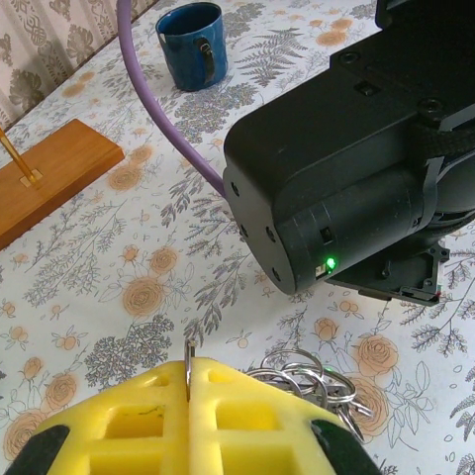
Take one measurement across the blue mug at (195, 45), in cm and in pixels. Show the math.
True size ≈ 8.1 cm
Edges: (165, 56), (223, 37)
Apparent size = √((223 − 165)² + (56 − 37)²) = 61 px
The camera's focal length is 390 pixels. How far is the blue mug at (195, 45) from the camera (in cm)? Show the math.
Depth = focal length × true size ÷ apparent size = 390 × 8.1 ÷ 61 = 51.8 cm
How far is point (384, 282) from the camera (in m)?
0.218
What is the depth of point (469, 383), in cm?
25.6
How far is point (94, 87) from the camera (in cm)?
63.1
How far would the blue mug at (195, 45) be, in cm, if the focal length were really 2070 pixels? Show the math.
Depth = focal length × true size ÷ apparent size = 2070 × 8.1 ÷ 61 = 274.9 cm
